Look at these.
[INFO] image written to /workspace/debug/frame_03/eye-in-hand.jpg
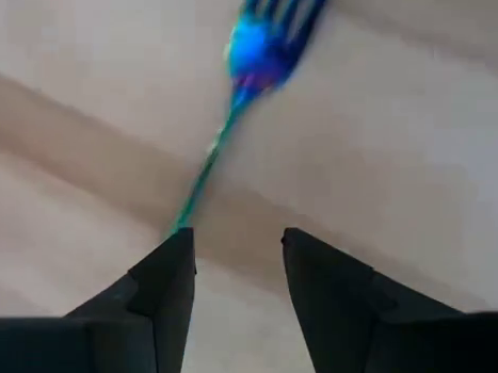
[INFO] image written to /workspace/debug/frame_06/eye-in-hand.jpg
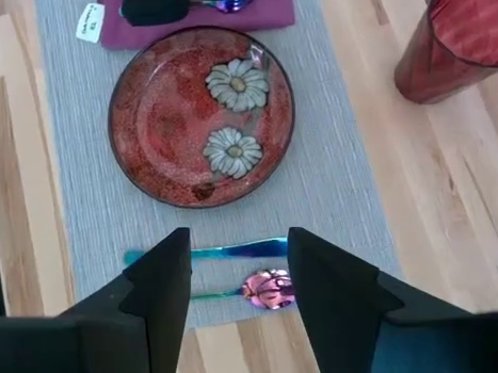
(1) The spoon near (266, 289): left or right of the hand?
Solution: Right, judging by the image.
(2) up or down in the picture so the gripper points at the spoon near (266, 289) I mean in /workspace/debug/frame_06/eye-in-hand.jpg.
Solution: Go down.
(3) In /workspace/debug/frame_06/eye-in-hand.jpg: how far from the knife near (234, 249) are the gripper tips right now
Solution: Roughly 11.1 in.
